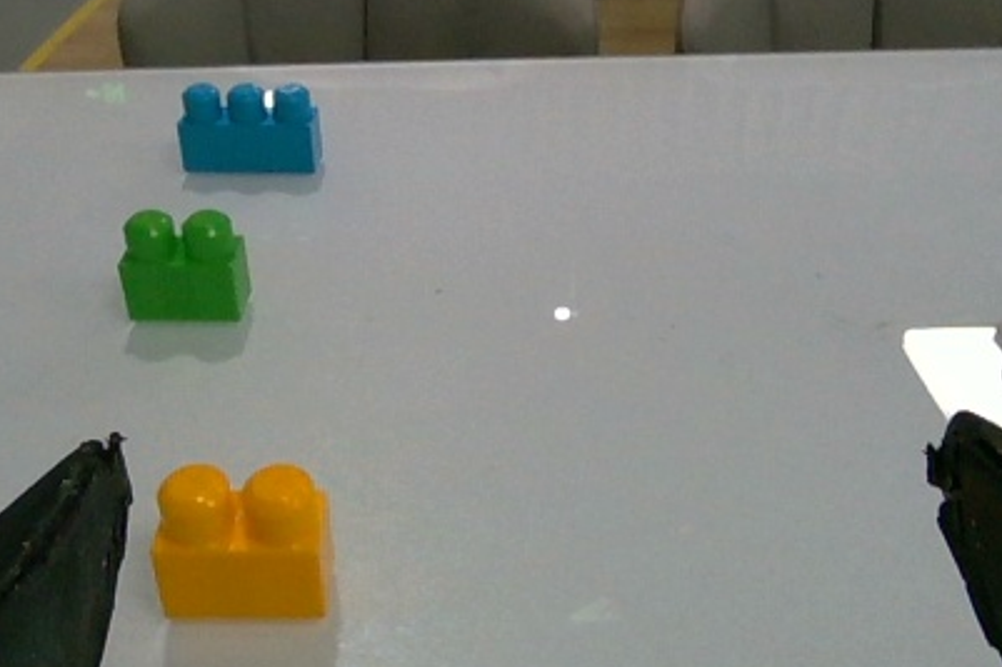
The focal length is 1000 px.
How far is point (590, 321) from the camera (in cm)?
54.2
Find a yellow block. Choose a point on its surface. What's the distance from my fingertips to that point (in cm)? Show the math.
Where the fingertips would meet: pixel (501, 424), depth ~ 10.2 cm
Yellow block: pixel (243, 540), depth ~ 36.5 cm
Forward = object depth - fingertip depth = 36.5 - 10.2 = 26.3 cm
Right of the fingertips ~ -7.1 cm
Down from the fingertips ~ 9.8 cm
Straight-line distance = sqrt(forward**2 + right**2 + down**2) = sqrt(26.3**2 + (-7.1)**2 + 9.8**2) = 29.0 cm
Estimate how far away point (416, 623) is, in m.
0.376
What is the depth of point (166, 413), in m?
0.486
